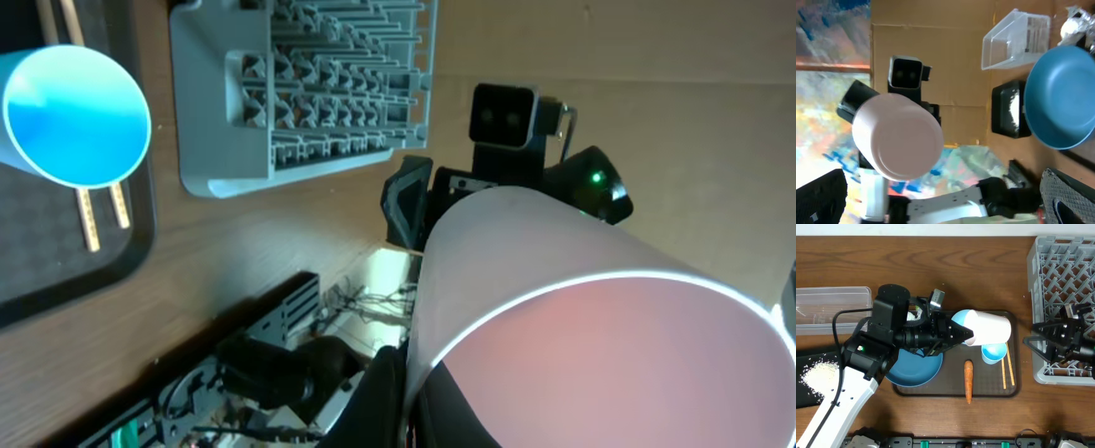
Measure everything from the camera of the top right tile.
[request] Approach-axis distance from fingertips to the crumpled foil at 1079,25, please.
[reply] Something like 0.340 m.
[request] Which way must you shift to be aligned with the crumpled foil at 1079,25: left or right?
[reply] It's right for the crumpled foil at 1079,25.
